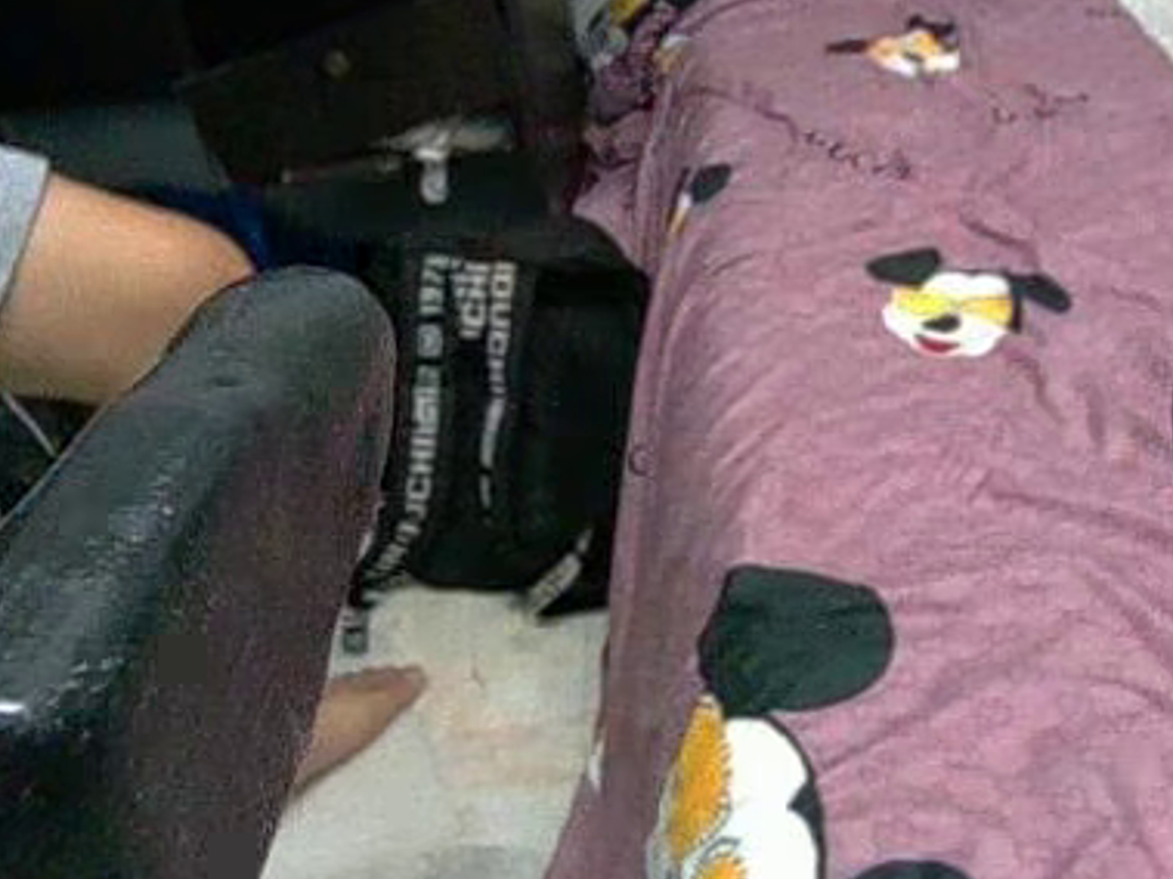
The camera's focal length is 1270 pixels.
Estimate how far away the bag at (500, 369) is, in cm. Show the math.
True size ≈ 34.3 cm
Edge pixels: (491, 589), (506, 234)
Apparent size = sqrt((506 - 491)^2 + (589 - 234)^2) = 355 px
Depth = focal length * true size / apparent size = 1270 * 34.3 / 355 = 122.7 cm
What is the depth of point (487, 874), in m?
0.957
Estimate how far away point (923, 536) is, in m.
0.633
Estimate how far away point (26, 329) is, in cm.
76.7
